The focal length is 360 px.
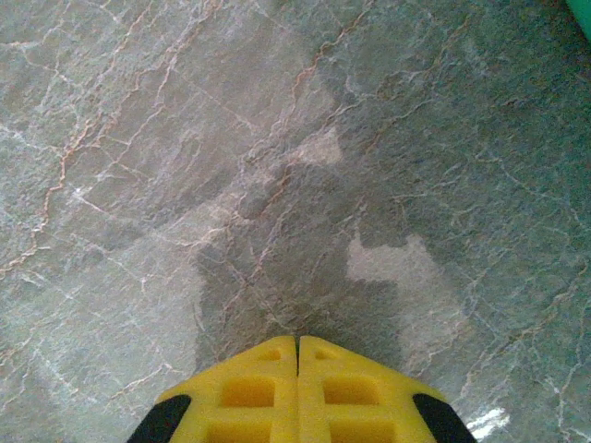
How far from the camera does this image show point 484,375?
0.317 ft

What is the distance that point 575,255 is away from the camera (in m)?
0.095

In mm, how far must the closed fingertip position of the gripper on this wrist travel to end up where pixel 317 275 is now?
21

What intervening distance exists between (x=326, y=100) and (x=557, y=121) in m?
0.061

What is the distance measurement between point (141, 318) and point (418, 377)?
0.249 ft

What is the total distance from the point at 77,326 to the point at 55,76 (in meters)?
0.066

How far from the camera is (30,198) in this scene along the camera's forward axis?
94 mm

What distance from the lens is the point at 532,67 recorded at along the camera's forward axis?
0.306 feet

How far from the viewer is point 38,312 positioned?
0.096 meters

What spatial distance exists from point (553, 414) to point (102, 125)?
143 mm

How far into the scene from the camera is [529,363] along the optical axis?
0.097 metres

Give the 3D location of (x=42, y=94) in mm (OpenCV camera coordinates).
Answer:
(-67, -32, 93)

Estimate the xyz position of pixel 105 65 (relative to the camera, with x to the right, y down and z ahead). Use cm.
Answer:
(-5.0, -4.0, 9.3)

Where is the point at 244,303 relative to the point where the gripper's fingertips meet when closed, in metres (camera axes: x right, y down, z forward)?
(-0.015, -0.013, 0.002)

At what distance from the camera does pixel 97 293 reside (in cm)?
9.5

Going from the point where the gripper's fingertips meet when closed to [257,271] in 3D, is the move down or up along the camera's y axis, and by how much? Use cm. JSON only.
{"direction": "up", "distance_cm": 2.1}

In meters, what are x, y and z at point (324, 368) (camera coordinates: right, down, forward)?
(0.005, 0.030, 0.073)

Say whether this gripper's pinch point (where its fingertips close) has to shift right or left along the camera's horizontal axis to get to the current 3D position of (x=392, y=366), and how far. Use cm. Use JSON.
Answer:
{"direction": "right", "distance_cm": 2.5}

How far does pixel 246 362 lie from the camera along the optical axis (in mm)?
76

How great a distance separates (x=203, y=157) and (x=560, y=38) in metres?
0.098

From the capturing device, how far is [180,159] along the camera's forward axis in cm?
9.4

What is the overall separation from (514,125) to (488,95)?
1.1cm
